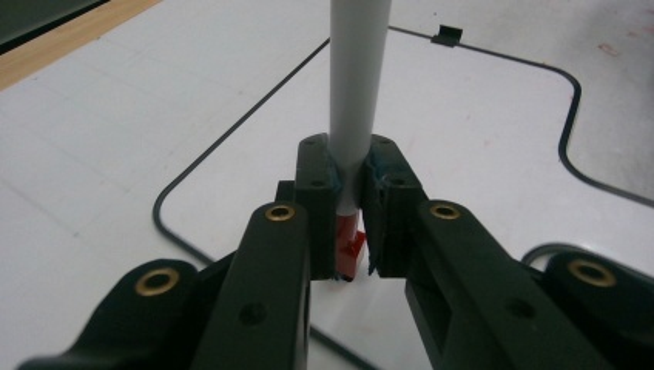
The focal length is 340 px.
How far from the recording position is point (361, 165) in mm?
99

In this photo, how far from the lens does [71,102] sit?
22.0cm

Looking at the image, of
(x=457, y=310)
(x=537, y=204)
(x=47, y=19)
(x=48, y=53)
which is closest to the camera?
(x=457, y=310)

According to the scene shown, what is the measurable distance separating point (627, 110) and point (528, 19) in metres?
0.104

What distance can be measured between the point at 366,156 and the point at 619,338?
0.219 ft

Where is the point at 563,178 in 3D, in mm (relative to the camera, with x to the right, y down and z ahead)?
(112, -3, 156)

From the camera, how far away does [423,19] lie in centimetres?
25.7

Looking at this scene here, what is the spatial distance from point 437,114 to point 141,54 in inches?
8.67

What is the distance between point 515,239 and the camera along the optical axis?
0.456 ft

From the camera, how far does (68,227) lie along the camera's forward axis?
0.161 meters

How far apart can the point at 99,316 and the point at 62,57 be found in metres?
0.287

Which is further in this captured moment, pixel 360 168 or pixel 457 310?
pixel 360 168

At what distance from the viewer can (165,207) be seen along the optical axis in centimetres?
16.1

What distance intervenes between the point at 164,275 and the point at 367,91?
0.062 meters

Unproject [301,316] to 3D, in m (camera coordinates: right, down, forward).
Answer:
(-0.004, 0.022, 0.054)

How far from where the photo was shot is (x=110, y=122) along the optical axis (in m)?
0.205

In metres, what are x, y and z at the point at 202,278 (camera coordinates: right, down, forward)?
(-0.025, 0.019, 0.068)

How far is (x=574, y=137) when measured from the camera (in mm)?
175

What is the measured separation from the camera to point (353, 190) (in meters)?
0.102

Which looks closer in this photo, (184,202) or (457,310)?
(457,310)

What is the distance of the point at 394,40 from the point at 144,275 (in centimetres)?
22.3

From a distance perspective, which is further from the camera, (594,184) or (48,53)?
(48,53)

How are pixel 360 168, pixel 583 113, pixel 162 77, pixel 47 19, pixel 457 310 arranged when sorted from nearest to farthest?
pixel 457 310 < pixel 360 168 < pixel 583 113 < pixel 162 77 < pixel 47 19
